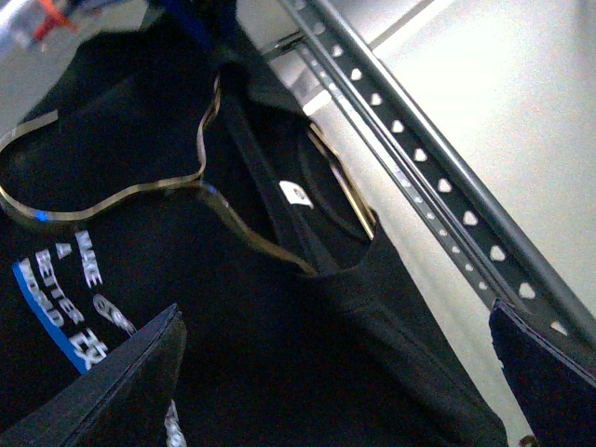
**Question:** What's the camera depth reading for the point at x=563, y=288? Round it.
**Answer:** I'd estimate 41 centimeters.

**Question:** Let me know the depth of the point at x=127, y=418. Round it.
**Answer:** Looks like 7 centimeters.

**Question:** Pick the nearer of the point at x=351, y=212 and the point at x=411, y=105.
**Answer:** Looks like the point at x=351, y=212.

